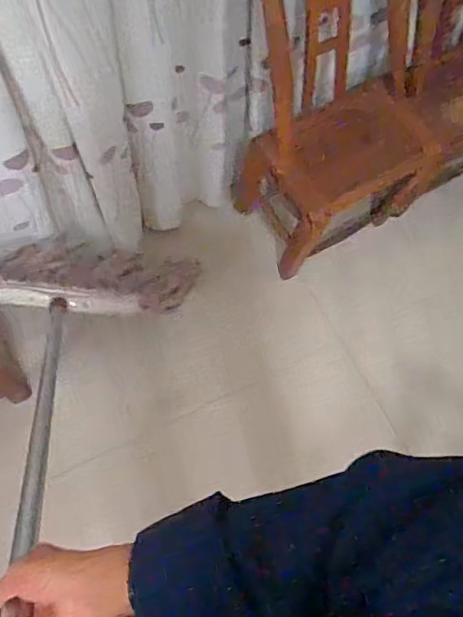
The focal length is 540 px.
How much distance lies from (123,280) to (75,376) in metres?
0.289

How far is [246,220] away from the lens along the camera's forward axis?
1742 mm

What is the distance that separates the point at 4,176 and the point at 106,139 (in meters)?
0.242

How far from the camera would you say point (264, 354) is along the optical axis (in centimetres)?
169.0

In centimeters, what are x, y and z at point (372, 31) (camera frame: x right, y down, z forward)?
(36.2, -71.0, 142.3)

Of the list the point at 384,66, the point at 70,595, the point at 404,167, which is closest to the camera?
the point at 70,595

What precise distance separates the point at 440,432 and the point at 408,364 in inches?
8.65

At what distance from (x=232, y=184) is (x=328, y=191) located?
29.9 centimetres

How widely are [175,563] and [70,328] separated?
1062 mm

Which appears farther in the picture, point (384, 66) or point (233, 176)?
point (233, 176)

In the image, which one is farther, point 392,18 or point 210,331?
point 210,331

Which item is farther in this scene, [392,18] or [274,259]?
[274,259]

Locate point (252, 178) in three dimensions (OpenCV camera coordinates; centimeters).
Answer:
(6.4, -38.7, 163.9)

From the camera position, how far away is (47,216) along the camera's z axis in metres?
1.351

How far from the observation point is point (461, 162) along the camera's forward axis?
5.392 feet

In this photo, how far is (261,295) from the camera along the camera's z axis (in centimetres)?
172.0

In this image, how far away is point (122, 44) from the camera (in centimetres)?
101.8

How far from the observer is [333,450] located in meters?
1.585

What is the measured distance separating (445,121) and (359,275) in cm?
54.0

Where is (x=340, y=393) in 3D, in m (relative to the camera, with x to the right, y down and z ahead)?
(0.329, 0.257, 1.642)

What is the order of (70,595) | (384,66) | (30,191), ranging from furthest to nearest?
(384,66) → (30,191) → (70,595)

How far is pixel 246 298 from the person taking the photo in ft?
5.596

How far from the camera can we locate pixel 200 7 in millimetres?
1096
